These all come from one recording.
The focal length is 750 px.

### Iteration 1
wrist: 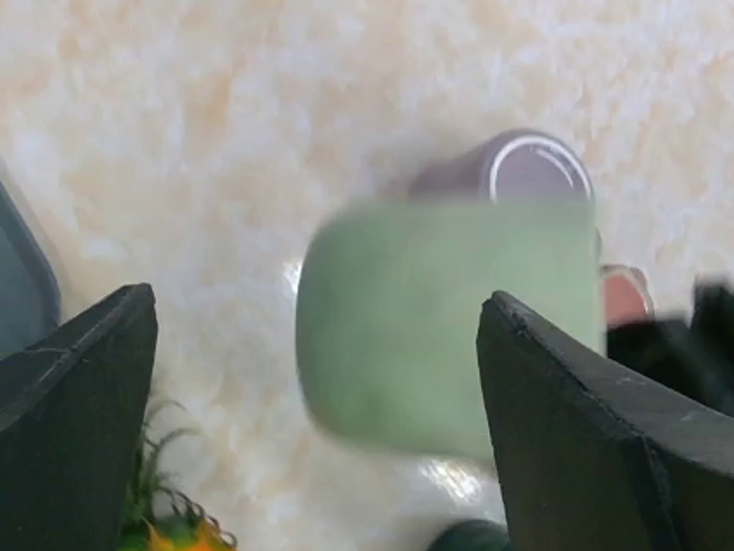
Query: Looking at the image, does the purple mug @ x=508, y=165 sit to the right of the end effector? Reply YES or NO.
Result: YES

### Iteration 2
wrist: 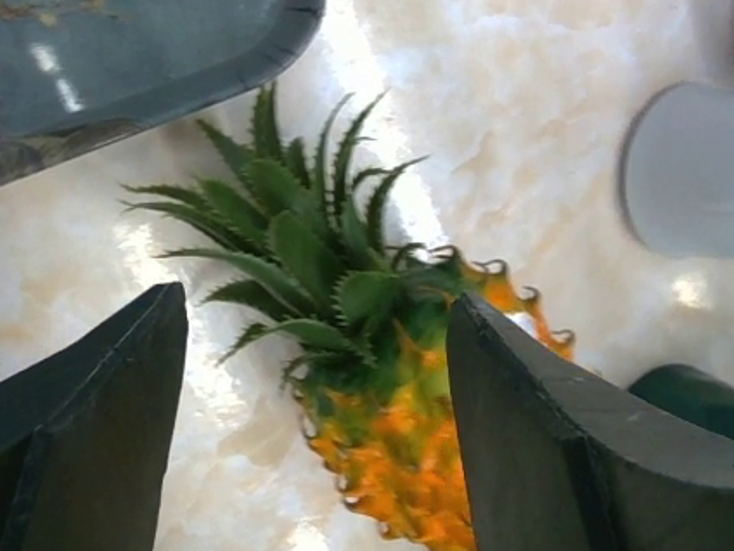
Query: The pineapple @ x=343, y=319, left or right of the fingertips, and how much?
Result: 1.1 cm to the right
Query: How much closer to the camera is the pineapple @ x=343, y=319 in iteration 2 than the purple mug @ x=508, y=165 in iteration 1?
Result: 19.0 cm

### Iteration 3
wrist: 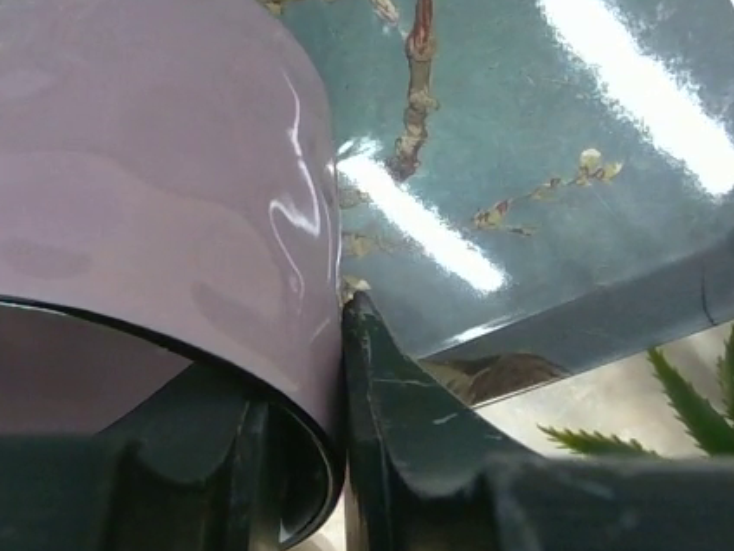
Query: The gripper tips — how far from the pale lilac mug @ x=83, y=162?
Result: 6.4 cm
